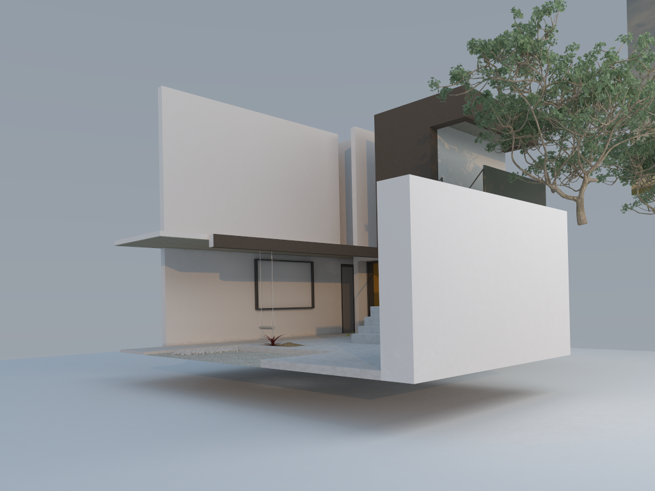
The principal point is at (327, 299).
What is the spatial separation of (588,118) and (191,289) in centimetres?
879

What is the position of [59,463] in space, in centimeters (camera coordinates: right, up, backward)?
(-272, -167, -573)

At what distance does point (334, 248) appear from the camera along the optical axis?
44.3 ft

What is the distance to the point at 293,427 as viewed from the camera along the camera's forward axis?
7.17 m

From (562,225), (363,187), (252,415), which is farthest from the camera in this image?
(363,187)

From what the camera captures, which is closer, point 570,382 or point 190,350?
point 570,382

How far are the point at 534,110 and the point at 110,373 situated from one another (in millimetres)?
11203

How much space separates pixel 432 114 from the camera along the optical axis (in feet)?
44.4

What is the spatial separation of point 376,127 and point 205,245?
5.76 m

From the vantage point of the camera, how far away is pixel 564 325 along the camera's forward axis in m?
9.13

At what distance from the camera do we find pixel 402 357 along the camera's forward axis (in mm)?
6444

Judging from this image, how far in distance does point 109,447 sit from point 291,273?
9.20m

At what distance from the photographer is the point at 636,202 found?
1761 cm

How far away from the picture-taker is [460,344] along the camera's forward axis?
276 inches

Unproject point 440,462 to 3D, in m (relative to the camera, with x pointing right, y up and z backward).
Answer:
(1.09, -1.59, -5.47)

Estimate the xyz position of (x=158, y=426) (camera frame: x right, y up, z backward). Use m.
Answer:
(-2.21, -1.67, -7.38)

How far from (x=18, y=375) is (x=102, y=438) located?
8178mm

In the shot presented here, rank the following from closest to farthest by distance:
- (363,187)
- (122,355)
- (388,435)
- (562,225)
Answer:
(388,435)
(562,225)
(363,187)
(122,355)

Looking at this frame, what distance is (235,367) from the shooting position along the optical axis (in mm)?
14171

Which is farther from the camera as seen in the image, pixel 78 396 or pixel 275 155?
pixel 275 155

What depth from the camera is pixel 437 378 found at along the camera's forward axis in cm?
664

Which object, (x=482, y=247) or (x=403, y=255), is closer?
(x=403, y=255)

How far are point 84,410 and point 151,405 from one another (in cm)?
99
